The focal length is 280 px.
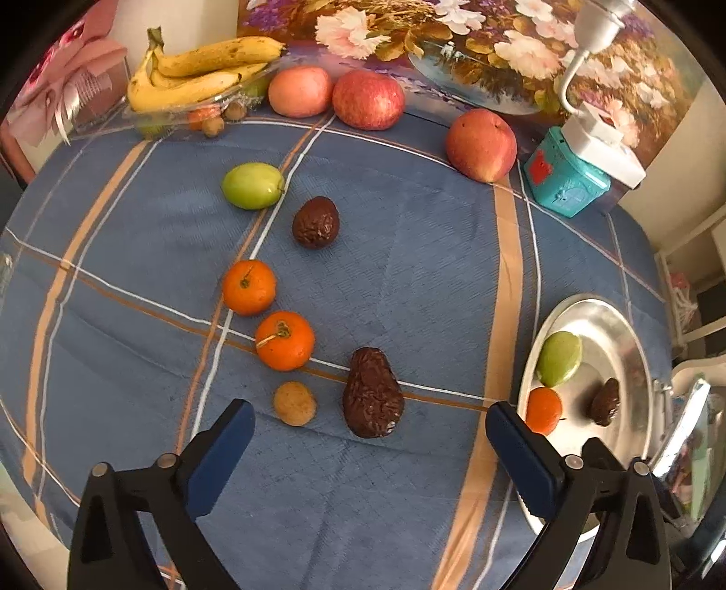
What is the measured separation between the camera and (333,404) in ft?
0.552

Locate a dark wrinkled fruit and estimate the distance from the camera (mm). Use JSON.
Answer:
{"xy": [372, 400], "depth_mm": 147}

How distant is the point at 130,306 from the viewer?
16.0 centimetres

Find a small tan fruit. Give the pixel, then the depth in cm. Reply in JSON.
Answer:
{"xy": [295, 403], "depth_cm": 14.7}

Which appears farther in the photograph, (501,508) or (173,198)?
(173,198)

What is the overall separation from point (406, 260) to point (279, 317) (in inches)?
4.00

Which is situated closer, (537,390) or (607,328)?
(537,390)

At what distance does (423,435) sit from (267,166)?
224 mm

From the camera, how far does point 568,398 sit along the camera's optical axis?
0.196 meters

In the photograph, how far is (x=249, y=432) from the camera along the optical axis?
0.096m

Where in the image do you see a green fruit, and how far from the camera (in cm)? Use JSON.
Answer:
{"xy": [252, 184], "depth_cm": 17.6}

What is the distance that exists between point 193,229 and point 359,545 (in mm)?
265

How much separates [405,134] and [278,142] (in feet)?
0.442

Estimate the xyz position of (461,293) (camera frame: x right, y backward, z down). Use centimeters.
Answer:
(7.1, -20.1, -1.8)

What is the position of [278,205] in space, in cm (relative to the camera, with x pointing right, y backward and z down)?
(-7.1, -20.3, -9.0)

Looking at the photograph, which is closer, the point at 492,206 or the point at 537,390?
the point at 537,390

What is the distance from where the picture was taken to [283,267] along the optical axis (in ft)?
0.621

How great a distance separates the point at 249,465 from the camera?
5.82 inches

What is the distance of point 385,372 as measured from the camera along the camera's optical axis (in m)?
0.160

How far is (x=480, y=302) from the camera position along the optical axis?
20.2 centimetres
